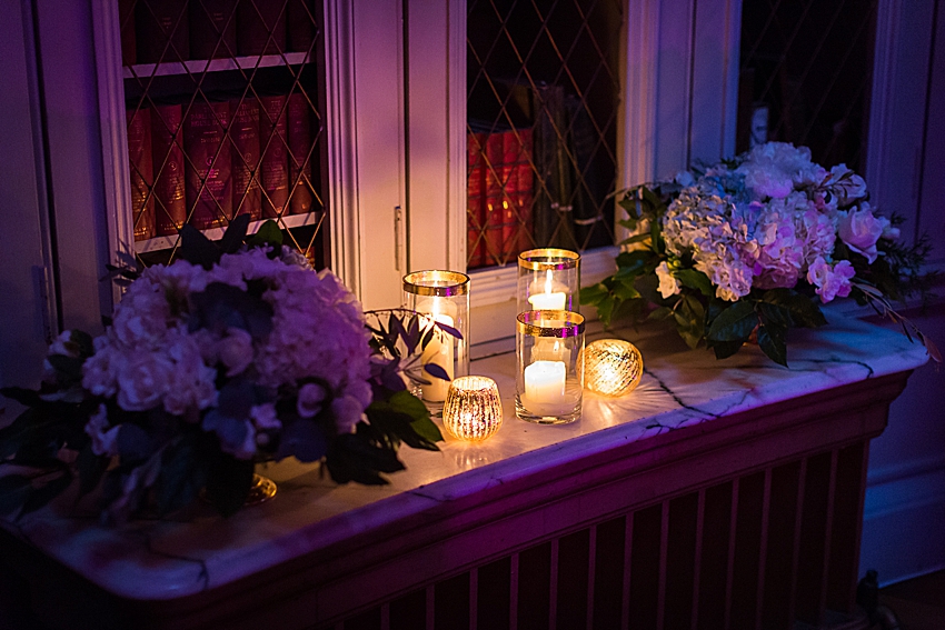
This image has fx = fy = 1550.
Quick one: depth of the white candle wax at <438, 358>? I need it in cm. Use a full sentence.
Along the camera's viewing axis, the white candle wax at <438, 358> is 202.9 cm out.

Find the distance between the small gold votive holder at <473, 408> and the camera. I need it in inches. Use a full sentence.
The range from the camera to the small gold votive holder at <473, 408> is 75.7 in.

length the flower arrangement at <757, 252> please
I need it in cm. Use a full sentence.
At full length, the flower arrangement at <757, 252> measures close to 48.7 cm.

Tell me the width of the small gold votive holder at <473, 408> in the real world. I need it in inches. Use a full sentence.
For the small gold votive holder at <473, 408>, the width is 2.9 in.

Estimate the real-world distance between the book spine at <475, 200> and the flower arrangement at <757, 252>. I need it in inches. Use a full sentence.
Measured point to point, the book spine at <475, 200> and the flower arrangement at <757, 252> are 16.5 in apart.

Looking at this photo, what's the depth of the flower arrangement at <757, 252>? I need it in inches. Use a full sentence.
The flower arrangement at <757, 252> lies at roughly 82.9 in from the camera.

